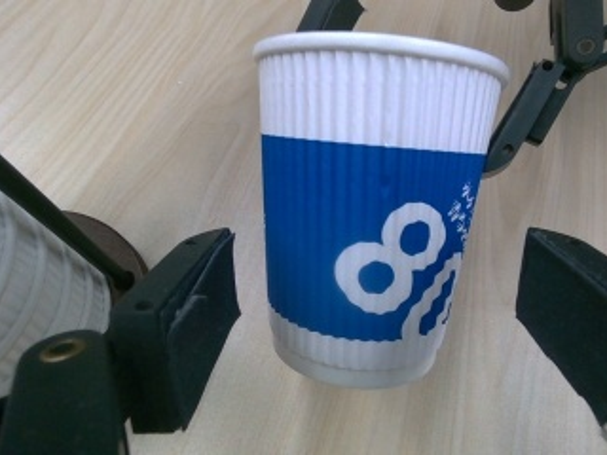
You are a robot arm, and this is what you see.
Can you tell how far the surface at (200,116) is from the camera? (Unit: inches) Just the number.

9.8

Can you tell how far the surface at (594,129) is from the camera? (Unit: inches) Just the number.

9.6

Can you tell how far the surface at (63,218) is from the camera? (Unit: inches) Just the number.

5.4

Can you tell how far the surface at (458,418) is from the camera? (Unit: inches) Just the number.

6.7

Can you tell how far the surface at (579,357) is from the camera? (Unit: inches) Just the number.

2.7

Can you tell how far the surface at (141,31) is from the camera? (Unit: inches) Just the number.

11.2

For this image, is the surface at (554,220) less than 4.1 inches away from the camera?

no

